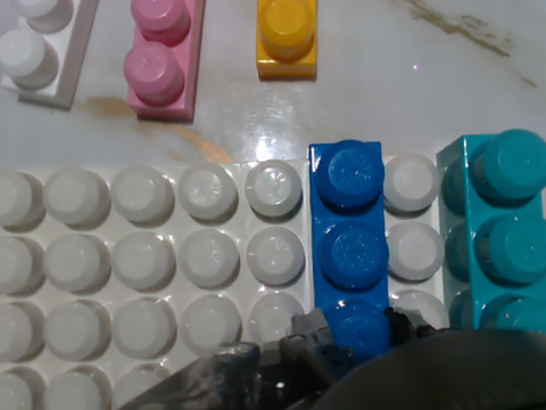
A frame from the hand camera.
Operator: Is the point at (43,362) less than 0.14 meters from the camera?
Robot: Nope.
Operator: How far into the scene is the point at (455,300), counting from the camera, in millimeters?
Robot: Around 237 millimeters.
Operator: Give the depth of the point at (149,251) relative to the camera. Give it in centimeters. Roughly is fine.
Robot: Around 24 centimeters.
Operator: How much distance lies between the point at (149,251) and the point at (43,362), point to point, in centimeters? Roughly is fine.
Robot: Around 8 centimeters.
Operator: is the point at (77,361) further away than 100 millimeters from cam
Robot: Yep.
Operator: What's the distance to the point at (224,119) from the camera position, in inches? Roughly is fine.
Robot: Around 12 inches.
